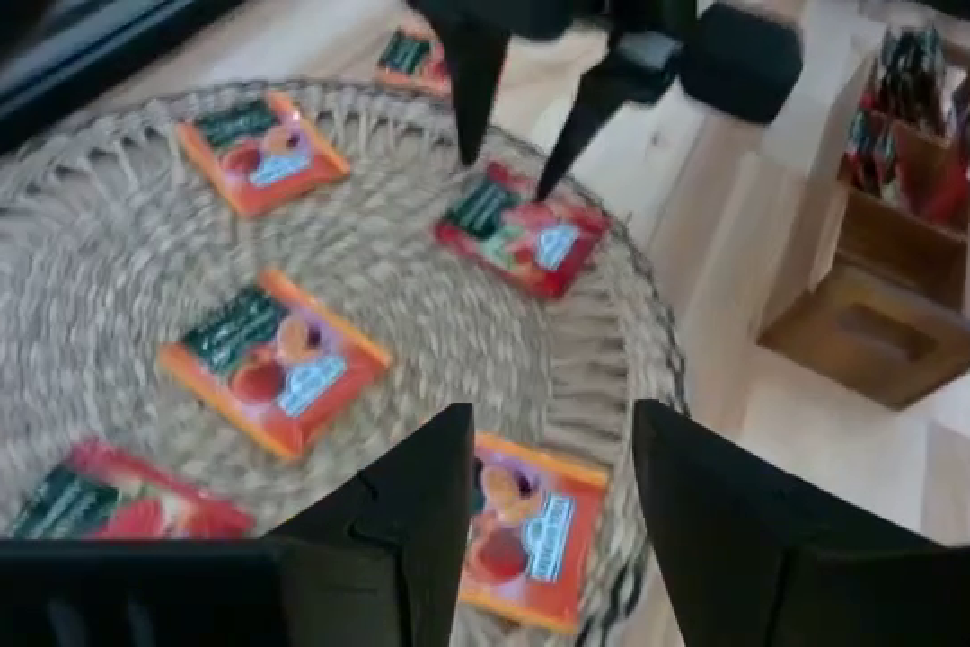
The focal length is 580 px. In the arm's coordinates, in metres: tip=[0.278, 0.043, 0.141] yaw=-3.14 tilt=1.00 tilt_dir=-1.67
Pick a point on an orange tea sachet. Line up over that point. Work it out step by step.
Orange tea sachet: at (529, 527)
Going straight down, the gripper lands at: (478, 591)
Error right in the image ≈ 0.018 m
Error up in the image ≈ 0.023 m
Image right, in the arm's axes = (cos(yaw), sin(yaw)) = (cos(-3.14), sin(-3.14)) = (-1.000, -0.002)
Image up, in the arm's axes = (-sin(yaw), cos(yaw)) = (0.002, -1.000)
Move = error right × image right + error up × image up = 0.018 × (-1.000, -0.002) + 0.023 × (0.002, -1.000) = (-0.018, -0.023) m
New position = tip + move = (0.278, 0.043) + (-0.018, -0.023) = (0.260, 0.020) m
Distance to move = √((-0.018)² + (-0.023)²) = 0.029 m
Lined up to begin with (within 0.02 m)? 0.029 ≥ 0.02, so no
